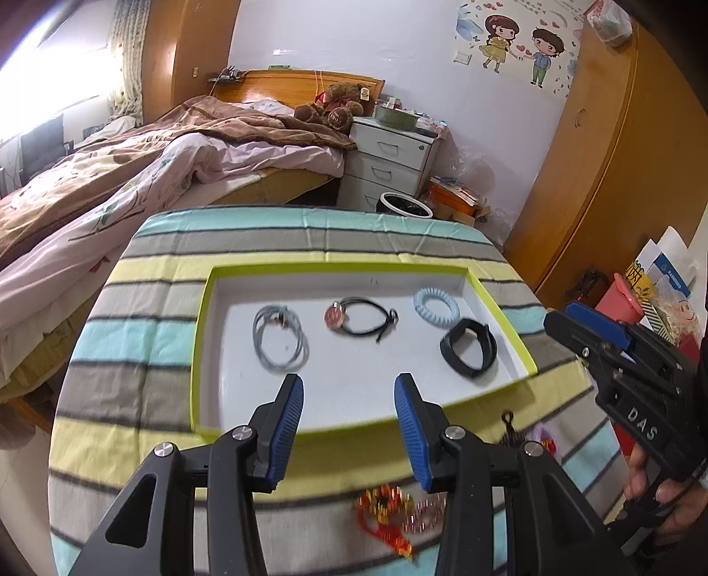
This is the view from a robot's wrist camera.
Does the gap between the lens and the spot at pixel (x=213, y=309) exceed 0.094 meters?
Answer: Yes.
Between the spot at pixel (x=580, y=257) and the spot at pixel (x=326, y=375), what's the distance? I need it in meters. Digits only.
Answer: 1.01
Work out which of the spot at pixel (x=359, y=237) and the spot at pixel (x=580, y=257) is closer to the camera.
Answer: spot at pixel (x=359, y=237)
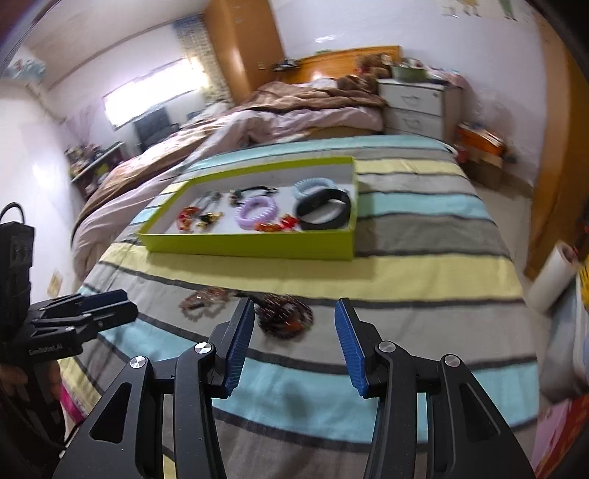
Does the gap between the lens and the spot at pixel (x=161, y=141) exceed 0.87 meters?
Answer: Yes.
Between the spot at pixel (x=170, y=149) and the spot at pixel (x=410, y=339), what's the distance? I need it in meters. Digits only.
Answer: 1.51
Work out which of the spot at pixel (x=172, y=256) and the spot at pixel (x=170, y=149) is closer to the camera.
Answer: spot at pixel (x=172, y=256)
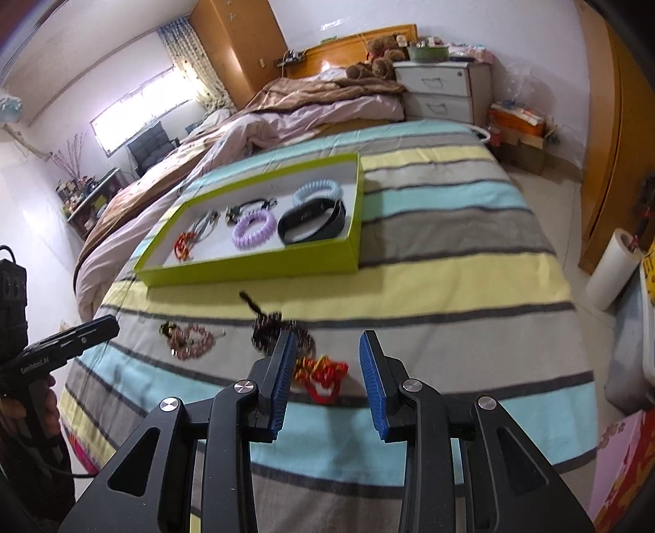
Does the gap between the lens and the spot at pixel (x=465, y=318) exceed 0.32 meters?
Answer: No.
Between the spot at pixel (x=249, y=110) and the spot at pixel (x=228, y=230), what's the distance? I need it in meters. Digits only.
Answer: 2.09
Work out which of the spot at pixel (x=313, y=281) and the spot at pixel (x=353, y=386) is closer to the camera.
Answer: spot at pixel (x=353, y=386)
